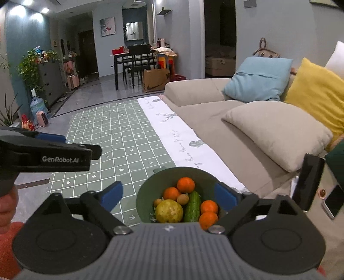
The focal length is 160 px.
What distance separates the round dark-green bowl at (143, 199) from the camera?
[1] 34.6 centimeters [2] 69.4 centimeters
[1]
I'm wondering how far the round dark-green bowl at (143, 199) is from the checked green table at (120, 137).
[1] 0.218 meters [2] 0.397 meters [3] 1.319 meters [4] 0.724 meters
[2]
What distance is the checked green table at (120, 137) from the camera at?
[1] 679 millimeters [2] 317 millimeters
[1]
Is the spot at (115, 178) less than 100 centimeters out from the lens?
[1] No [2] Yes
[2]
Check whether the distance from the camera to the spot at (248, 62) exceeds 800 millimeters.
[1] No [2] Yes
[2]
